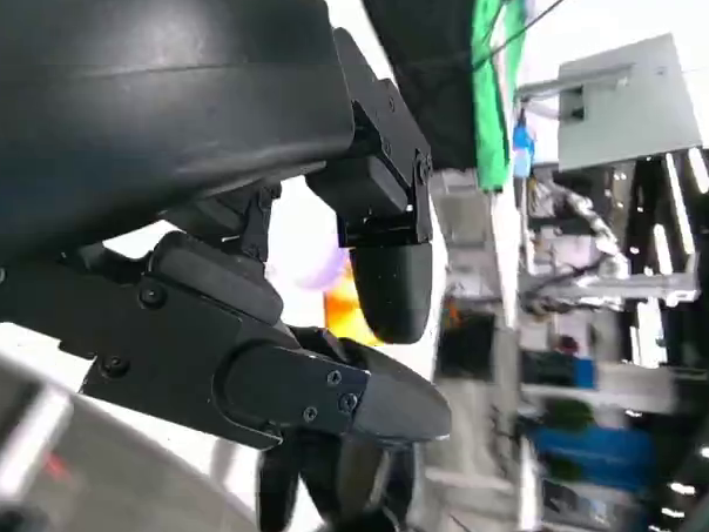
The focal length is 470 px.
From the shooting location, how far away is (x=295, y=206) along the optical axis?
392mm

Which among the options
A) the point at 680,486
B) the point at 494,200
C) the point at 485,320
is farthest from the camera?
the point at 680,486

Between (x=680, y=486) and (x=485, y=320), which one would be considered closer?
(x=485, y=320)

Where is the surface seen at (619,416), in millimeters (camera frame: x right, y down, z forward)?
(2642, 1507, 4511)

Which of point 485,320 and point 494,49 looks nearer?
point 494,49

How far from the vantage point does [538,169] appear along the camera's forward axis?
236.7 cm

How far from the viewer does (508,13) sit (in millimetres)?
1103

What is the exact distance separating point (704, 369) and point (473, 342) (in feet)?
10.016

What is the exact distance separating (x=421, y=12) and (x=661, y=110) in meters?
0.881

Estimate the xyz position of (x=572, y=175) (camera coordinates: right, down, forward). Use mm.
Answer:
(1154, -481, 2430)

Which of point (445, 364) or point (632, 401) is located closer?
point (445, 364)

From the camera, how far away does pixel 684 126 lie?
1.226 m

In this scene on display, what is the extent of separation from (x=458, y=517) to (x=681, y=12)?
2941 mm

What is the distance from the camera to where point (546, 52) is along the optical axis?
188.9 cm

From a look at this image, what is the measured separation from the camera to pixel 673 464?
421.8 cm

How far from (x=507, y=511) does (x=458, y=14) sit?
294.4cm

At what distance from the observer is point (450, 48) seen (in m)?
0.866

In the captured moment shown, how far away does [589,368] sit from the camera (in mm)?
4692

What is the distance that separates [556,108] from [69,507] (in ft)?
5.559

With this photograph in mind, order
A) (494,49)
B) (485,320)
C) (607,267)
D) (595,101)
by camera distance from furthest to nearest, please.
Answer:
1. (485,320)
2. (607,267)
3. (595,101)
4. (494,49)

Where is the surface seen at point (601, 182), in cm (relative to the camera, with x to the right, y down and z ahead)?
(131.5, -44.6, 243.3)

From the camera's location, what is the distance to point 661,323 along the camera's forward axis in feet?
14.718

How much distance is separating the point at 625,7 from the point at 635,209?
12.008 feet
